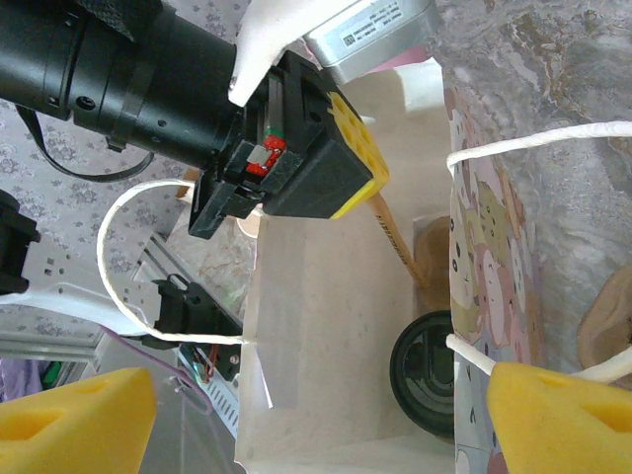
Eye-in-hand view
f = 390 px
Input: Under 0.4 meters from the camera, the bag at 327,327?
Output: yes
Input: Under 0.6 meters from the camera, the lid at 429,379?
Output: yes
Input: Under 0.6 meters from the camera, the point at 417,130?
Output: yes
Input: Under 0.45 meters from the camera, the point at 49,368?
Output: no
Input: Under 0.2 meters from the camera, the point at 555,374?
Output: yes
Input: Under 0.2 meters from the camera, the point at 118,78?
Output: yes
